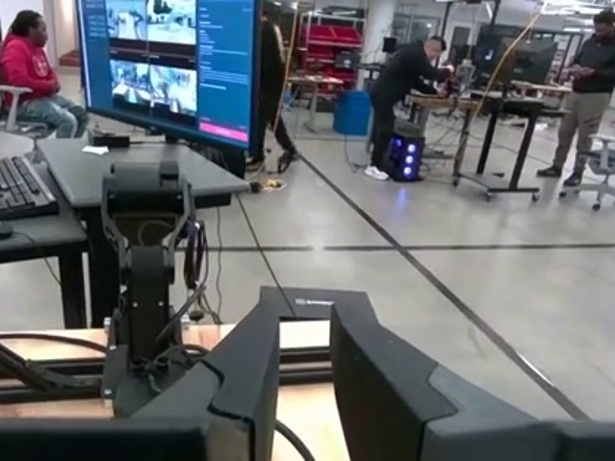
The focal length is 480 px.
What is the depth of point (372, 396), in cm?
7.4
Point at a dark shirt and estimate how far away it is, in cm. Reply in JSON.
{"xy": [603, 55], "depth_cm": 455.5}
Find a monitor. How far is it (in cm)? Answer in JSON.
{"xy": [168, 24], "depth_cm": 109.2}
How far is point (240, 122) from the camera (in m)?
1.028
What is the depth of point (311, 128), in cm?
649.6
